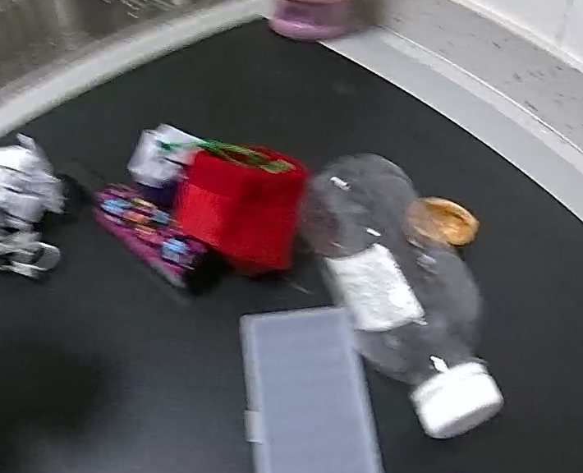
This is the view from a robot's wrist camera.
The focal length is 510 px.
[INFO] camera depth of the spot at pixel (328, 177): 23 centimetres
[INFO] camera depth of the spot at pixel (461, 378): 18 centimetres
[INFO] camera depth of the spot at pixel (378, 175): 22 centimetres
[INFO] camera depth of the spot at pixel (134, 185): 31 centimetres
